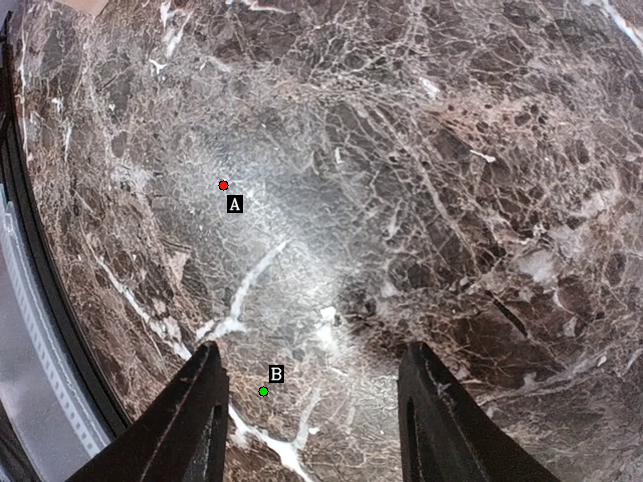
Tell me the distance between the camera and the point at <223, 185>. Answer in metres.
0.142
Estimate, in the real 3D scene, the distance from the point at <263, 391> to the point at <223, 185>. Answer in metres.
0.092
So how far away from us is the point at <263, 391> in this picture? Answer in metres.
0.142
